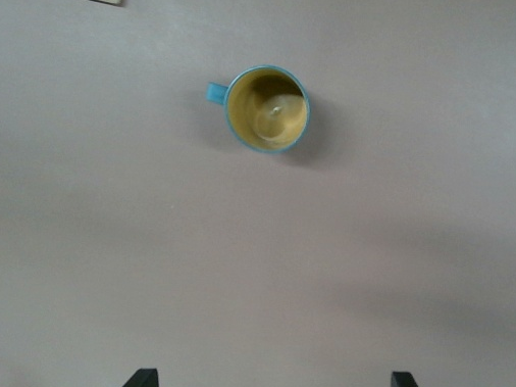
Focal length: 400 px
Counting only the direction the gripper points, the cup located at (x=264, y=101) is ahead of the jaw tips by 0.322 metres.
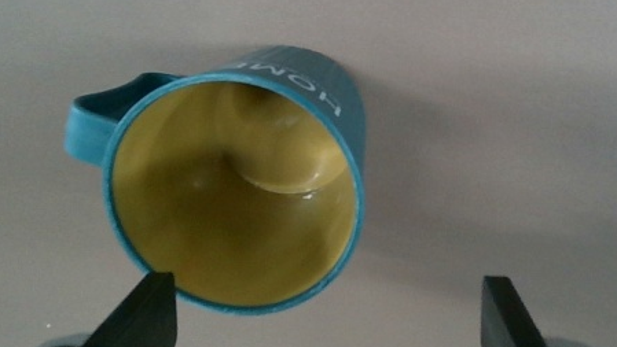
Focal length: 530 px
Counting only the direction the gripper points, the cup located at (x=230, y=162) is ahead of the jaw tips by 0.100 metres.
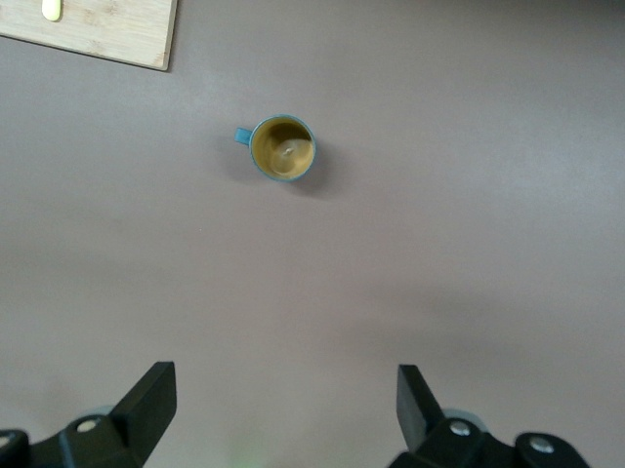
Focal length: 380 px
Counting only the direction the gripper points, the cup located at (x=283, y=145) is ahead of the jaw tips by 0.413 metres.
